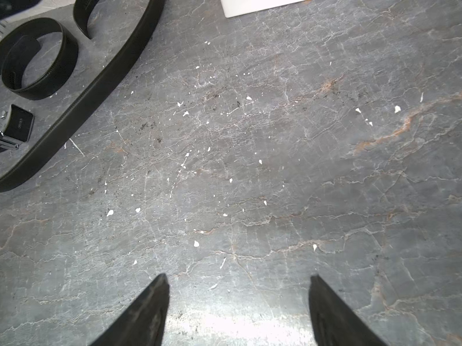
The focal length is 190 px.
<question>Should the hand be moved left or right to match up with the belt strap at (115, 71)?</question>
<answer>left</answer>
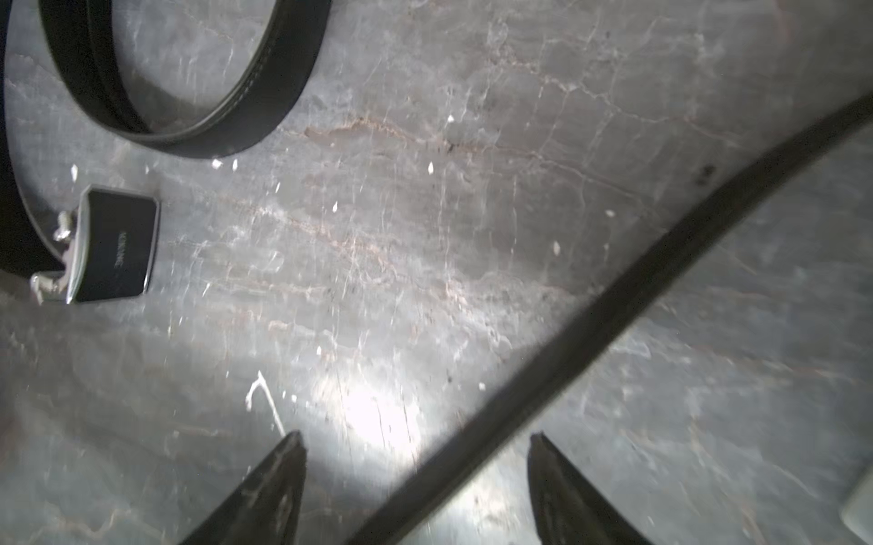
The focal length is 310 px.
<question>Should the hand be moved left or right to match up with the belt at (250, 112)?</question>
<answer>left</answer>
